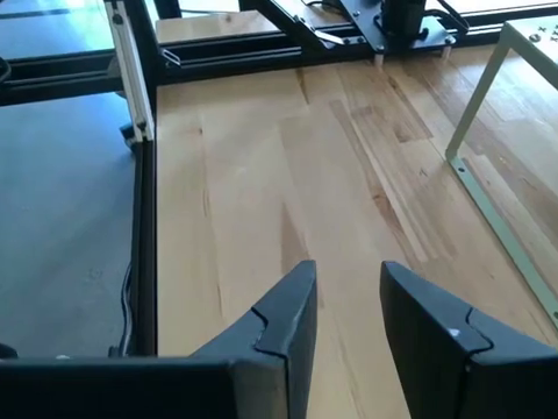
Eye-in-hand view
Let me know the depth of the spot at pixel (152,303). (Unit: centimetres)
32.5cm
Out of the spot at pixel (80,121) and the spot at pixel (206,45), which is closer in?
The spot at pixel (206,45)
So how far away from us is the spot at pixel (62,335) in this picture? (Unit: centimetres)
114.4cm
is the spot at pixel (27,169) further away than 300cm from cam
No
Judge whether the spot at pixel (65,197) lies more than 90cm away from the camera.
Yes
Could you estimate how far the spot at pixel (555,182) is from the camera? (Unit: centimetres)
37.8cm
